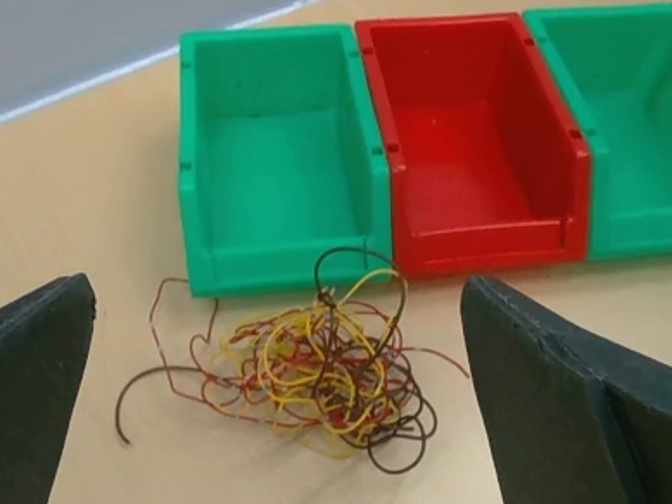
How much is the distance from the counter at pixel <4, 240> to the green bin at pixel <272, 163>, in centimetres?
19.0
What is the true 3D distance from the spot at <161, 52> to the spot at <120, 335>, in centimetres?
26.7
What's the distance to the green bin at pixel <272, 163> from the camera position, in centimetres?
48.6
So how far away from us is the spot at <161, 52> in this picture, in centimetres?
55.7
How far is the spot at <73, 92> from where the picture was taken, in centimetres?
52.7
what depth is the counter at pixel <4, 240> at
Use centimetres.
44.2
